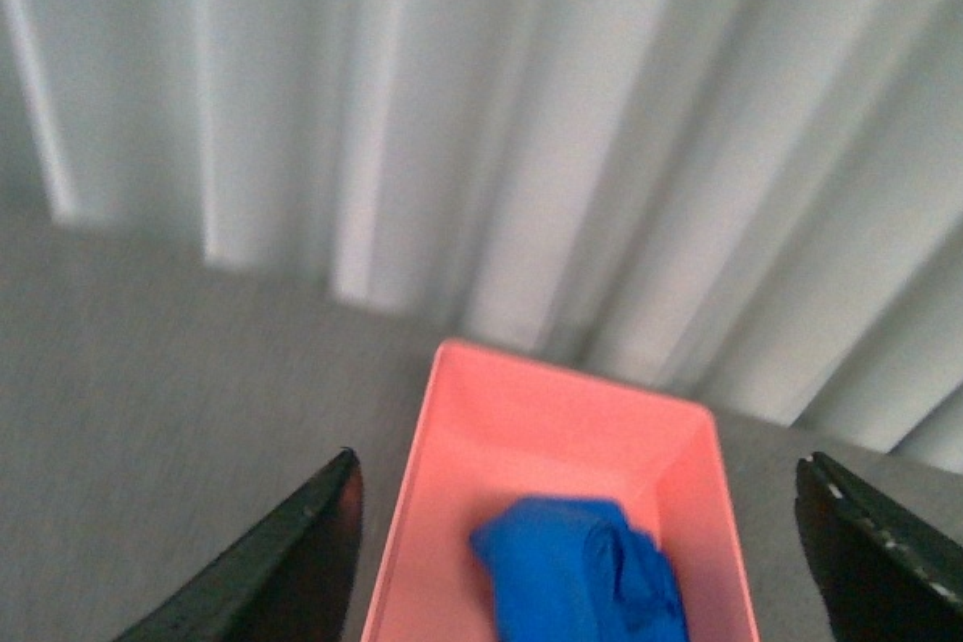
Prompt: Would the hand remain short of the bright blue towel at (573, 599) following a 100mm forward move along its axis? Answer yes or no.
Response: yes

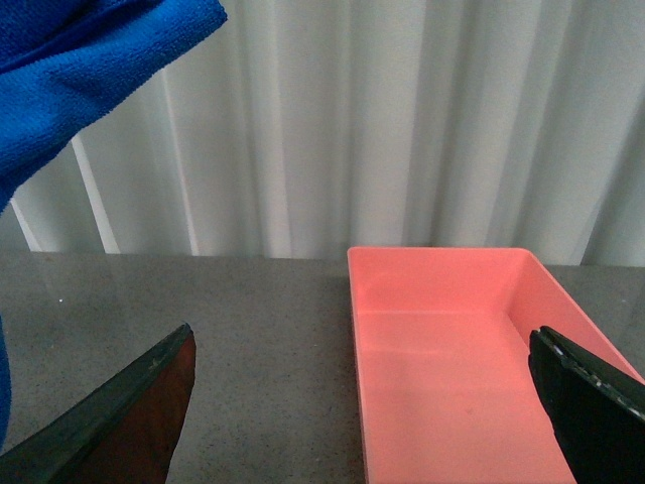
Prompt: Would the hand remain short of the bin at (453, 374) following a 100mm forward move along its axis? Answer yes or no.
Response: yes

